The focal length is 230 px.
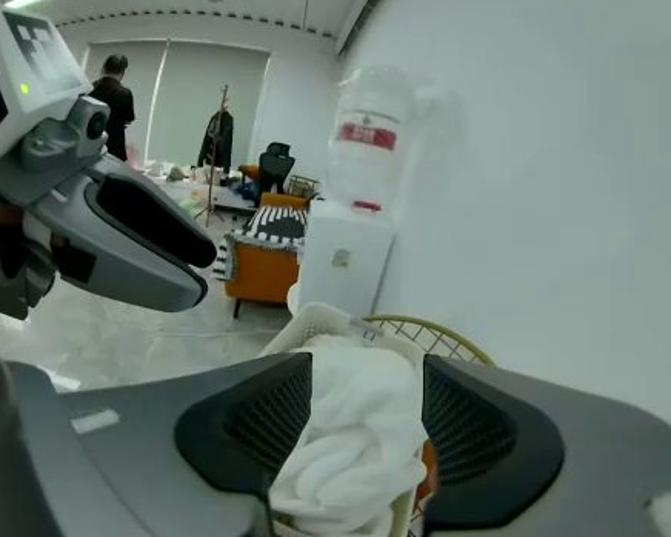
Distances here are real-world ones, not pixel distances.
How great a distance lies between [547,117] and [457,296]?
1.284 feet

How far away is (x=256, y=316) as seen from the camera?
145.2 cm

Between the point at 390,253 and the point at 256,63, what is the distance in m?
3.81

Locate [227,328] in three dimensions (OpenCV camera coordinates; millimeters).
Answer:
(-637, 357, 1315)

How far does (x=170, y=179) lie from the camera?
302.8cm

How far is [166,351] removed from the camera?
42.11 inches

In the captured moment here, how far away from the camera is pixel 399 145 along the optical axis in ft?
2.17

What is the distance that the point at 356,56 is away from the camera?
73.06 inches

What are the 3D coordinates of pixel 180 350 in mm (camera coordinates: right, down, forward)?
(-811, 438, 1104)

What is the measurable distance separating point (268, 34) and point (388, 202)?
150.26 inches

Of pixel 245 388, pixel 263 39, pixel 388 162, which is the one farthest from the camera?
pixel 263 39

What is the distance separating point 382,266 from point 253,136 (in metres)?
3.32

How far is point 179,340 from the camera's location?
1.15 m

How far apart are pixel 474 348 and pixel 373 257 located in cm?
44.8

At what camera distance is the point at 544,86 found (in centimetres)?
23.6

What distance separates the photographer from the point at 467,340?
0.40 meters

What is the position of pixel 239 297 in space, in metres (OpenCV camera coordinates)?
(-0.574, 0.180, 1.359)

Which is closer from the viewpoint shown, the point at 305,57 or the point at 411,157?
the point at 411,157

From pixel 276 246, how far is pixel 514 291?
110.9cm

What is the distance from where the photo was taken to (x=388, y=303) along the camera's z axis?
29.73 inches

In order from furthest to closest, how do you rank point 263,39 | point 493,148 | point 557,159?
point 263,39 → point 493,148 → point 557,159

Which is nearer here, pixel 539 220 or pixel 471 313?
pixel 539 220

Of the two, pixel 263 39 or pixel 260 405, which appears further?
pixel 263 39
